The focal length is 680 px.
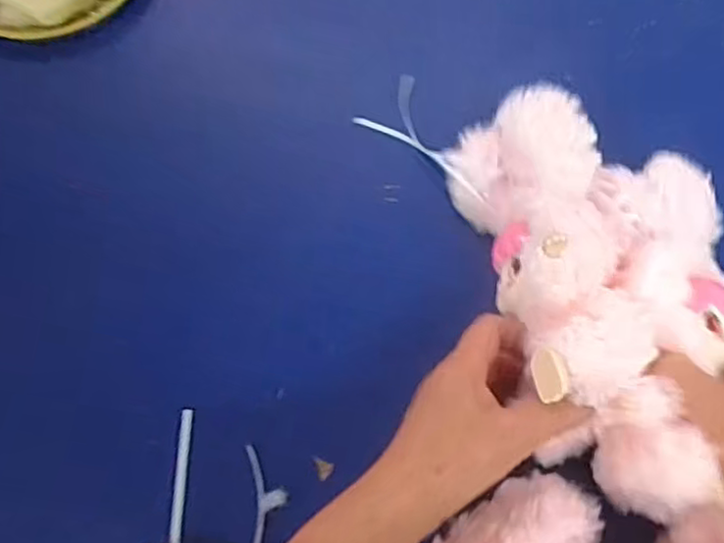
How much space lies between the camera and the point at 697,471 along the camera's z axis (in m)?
0.278

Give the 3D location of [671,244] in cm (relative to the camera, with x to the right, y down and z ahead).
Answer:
(17.3, -1.5, 35.6)

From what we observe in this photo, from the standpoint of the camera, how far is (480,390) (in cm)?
32.5

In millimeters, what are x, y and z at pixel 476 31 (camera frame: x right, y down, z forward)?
(88, -175, 513)

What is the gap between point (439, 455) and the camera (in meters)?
0.297

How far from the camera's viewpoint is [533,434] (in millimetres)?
302

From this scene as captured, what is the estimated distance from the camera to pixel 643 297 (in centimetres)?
33.0

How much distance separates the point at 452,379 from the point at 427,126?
22.2 cm

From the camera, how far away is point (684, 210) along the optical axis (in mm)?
397

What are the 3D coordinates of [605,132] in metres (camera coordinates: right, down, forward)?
(0.172, -0.097, 0.461)

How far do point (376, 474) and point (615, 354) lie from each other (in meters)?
0.124

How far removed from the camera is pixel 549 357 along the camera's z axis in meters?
0.302

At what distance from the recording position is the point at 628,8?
1.676 ft

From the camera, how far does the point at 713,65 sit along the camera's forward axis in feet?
1.595
